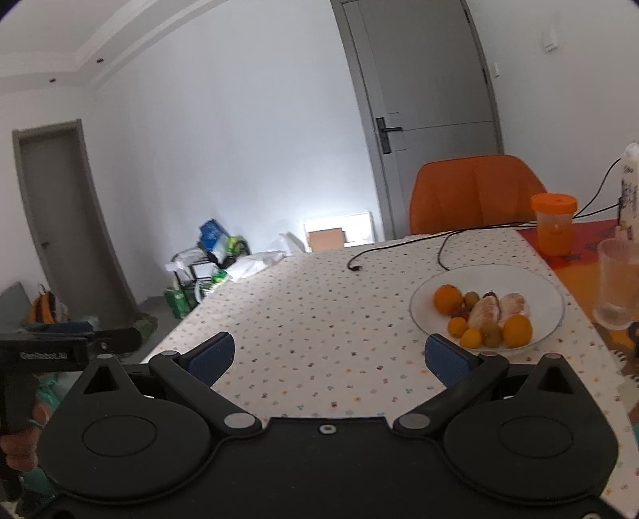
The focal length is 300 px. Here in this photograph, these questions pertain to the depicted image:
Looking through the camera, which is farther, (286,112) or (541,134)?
(286,112)

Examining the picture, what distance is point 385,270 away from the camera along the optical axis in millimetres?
581

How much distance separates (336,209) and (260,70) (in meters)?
1.100

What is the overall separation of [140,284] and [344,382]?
2.944 meters

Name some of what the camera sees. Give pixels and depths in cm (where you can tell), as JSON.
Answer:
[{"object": "drinking glass", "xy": [616, 283]}, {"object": "clear glass bowl", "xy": [540, 279]}, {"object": "black cable", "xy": [395, 246]}, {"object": "orange lidded jar", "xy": [554, 224], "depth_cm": 43.5}]

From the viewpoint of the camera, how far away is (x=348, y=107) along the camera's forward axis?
1.677 meters

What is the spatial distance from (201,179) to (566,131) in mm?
2267

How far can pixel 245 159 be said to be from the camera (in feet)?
6.331

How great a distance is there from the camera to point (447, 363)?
10.3cm

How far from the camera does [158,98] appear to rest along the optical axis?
1819mm

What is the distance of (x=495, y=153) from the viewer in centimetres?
158.5

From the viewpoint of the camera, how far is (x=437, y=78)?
148.4 cm

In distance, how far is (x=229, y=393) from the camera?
0.338 metres

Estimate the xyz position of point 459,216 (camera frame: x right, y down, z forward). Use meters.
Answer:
(0.401, -0.145, 0.842)

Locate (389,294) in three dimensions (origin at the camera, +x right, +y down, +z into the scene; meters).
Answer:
(0.102, 0.051, 0.486)

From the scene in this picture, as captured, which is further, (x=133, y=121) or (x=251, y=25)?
(x=133, y=121)

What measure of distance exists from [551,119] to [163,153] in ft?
8.330

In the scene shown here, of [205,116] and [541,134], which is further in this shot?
[205,116]
